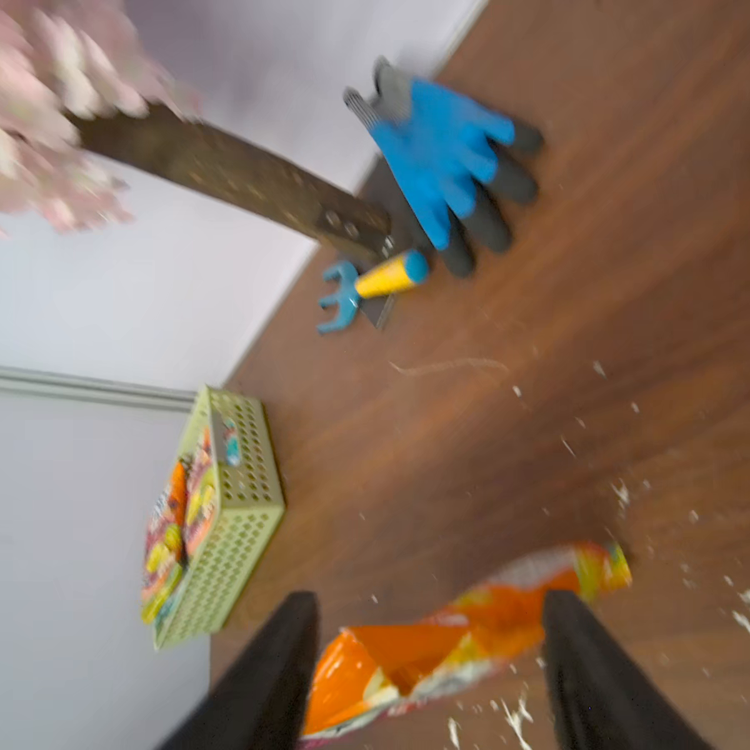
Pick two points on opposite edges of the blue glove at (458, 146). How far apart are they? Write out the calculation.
Real size ~ 9.9 cm
Edges: (398, 183), (506, 117)
Size in the image = sqrt((506 - 398)**2 + (183 - 117)**2) = 127 px
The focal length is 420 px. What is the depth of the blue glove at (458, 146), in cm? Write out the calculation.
Depth = focal length * real size / size in the image = 420 * 9.9 / 127 = 32.7 cm
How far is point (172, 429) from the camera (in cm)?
84.3
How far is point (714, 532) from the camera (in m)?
0.19
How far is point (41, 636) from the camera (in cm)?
61.1
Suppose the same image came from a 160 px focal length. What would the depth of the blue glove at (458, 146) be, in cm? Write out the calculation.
Depth = focal length * real size / size in the image = 160 * 9.9 / 127 = 12.5 cm
